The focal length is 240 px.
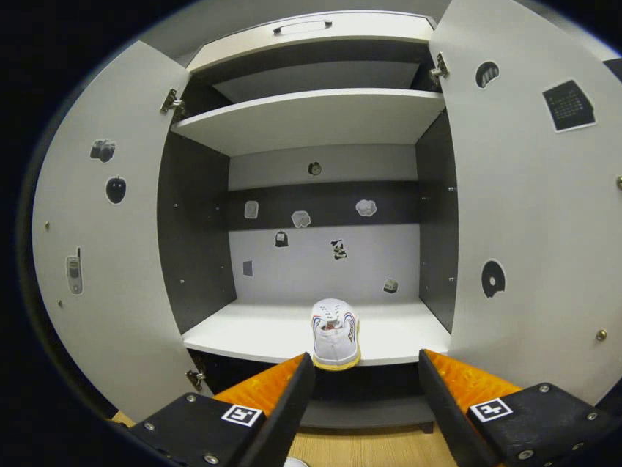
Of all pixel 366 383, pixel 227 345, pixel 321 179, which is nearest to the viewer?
pixel 227 345

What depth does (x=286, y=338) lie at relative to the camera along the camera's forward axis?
1.223 ft

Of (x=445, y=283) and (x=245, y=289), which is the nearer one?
(x=445, y=283)

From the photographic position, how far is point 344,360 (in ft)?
0.837

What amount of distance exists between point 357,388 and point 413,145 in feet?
2.238

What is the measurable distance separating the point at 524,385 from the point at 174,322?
0.489 meters

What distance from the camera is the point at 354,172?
1.811 ft

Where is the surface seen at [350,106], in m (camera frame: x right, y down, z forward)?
(0.055, -0.248, 0.344)

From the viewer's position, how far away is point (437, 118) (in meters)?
0.340

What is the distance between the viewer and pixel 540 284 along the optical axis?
0.337 ft

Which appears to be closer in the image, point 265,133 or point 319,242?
point 265,133

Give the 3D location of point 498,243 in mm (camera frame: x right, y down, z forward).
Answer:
(171, 8, 165)

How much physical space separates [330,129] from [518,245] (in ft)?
1.414

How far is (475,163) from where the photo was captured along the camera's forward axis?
0.197 m

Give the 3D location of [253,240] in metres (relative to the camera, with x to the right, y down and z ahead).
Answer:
(-0.152, 0.020, 0.605)

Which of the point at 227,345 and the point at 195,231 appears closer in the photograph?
the point at 227,345

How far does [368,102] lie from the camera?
12.77 inches

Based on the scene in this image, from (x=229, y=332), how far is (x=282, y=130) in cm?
46.8

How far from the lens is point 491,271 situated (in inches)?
6.89

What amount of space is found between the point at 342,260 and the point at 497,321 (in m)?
0.426

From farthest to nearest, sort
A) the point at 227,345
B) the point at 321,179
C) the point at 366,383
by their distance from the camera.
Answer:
the point at 321,179
the point at 366,383
the point at 227,345

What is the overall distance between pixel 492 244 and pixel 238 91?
2.124 feet

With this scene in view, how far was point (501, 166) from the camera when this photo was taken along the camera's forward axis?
151 millimetres
